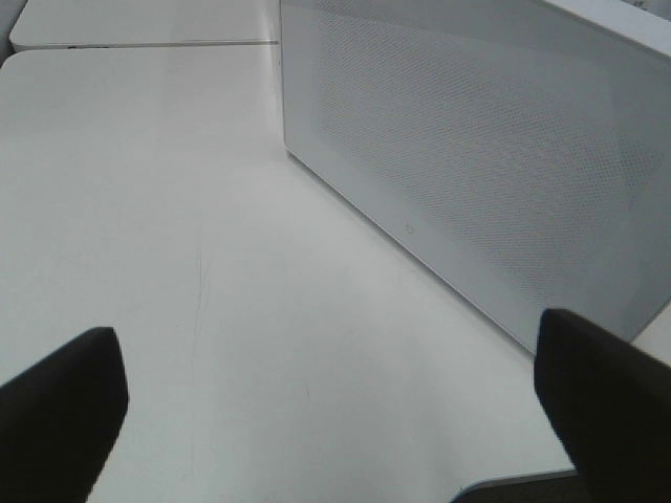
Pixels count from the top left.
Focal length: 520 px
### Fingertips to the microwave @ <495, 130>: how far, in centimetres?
24.0 cm

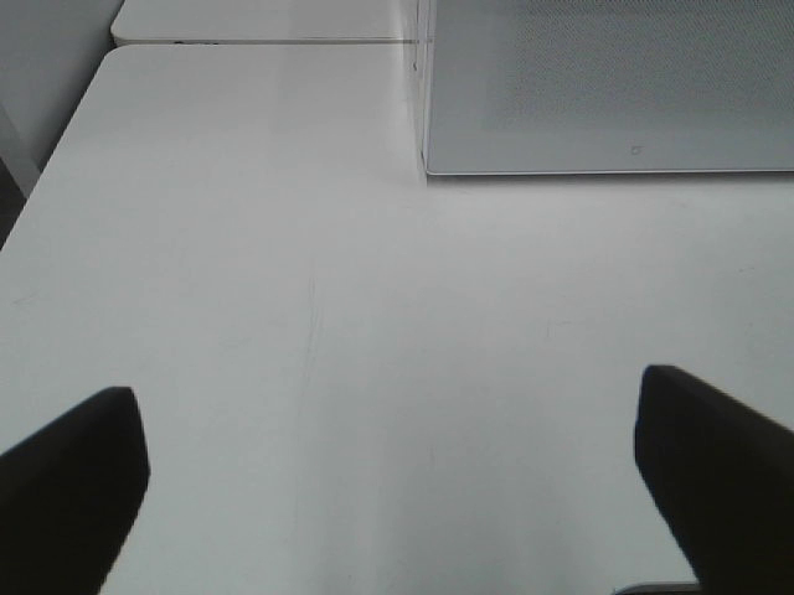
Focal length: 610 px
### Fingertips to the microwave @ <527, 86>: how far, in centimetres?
41.0 cm

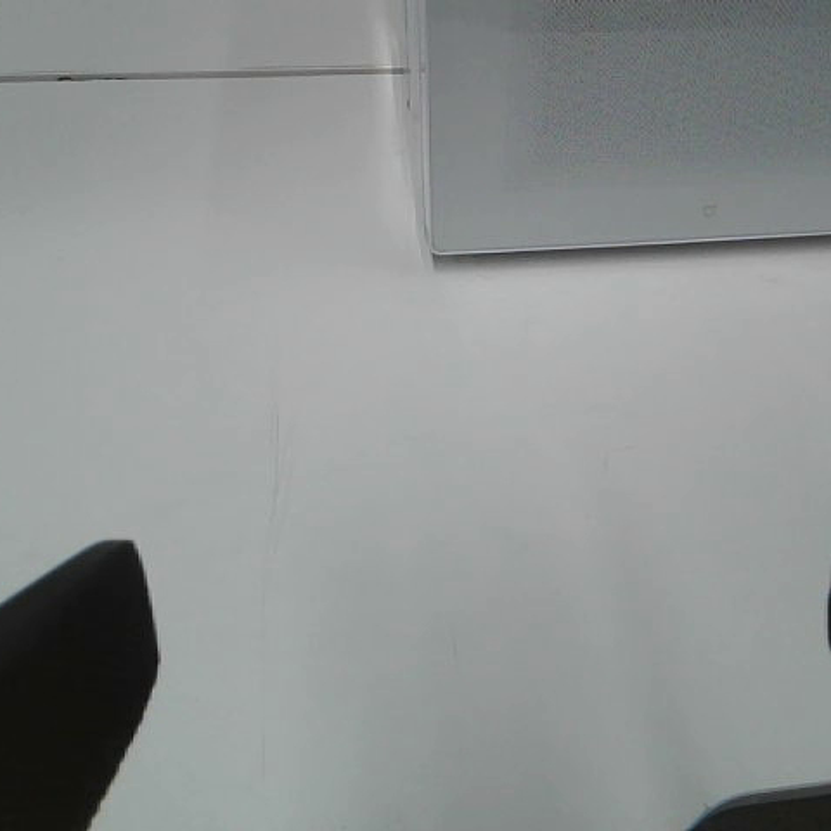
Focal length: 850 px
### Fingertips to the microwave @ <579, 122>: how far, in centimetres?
39.4 cm

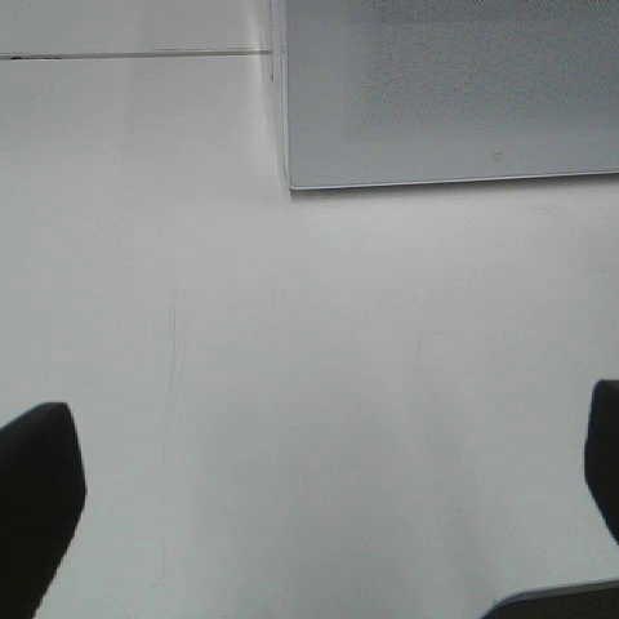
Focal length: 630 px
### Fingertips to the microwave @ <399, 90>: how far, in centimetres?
39.4 cm

